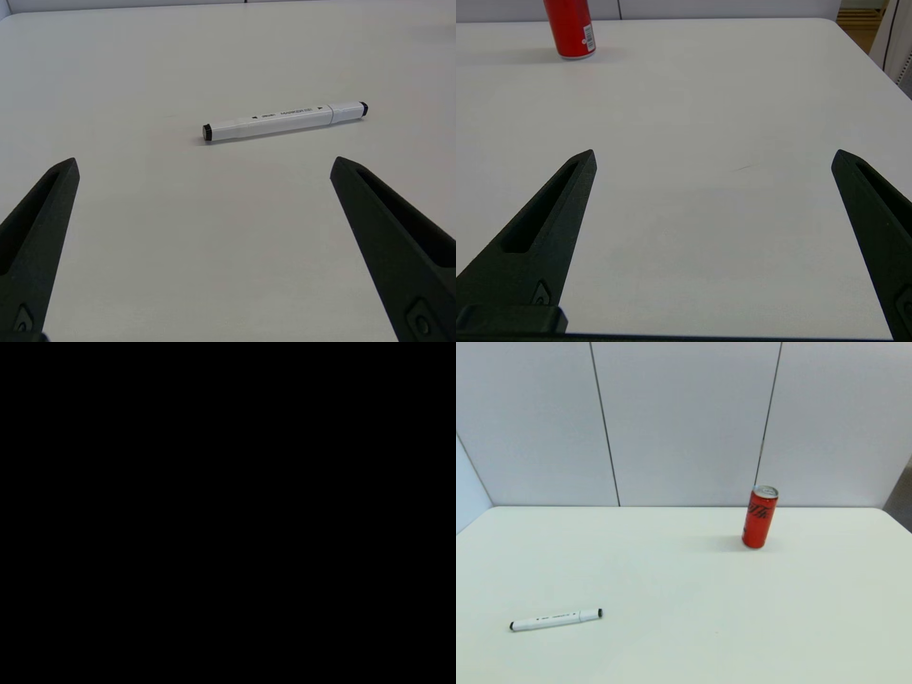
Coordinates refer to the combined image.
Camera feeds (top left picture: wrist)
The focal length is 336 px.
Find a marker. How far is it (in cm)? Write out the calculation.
Pixel: (285, 120)
Endpoints: (202, 134), (367, 108)
Size in the image = √((367 - 202)² + (134 - 108)²) = 167 px
Real size ≈ 15.4 cm
Distance from the camera = focal length · real size / size in the image = 336 · 15.4 / 167 = 31.0 cm
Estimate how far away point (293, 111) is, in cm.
29.5
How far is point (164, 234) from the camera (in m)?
0.223
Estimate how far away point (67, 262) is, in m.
0.210
